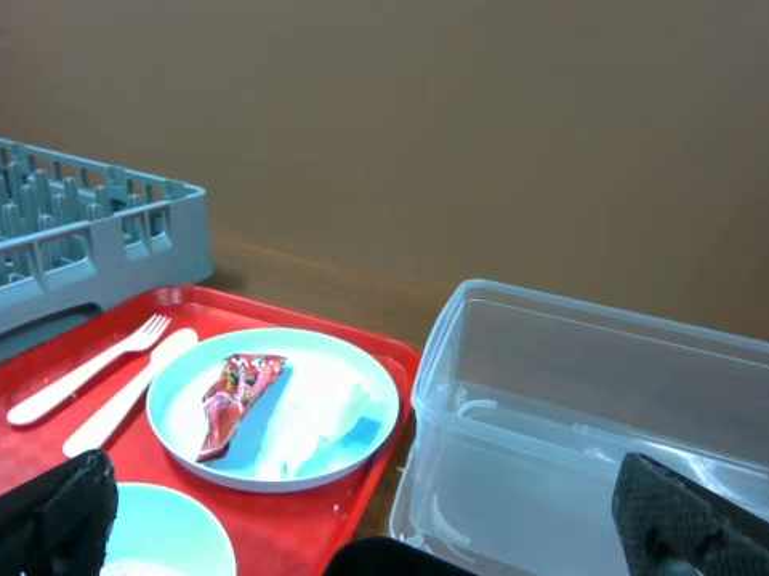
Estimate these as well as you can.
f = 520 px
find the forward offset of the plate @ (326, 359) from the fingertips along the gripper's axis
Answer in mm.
~318 mm

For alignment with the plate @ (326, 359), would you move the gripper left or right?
left

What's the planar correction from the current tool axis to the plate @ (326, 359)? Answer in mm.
37 mm to the left, then 177 mm down

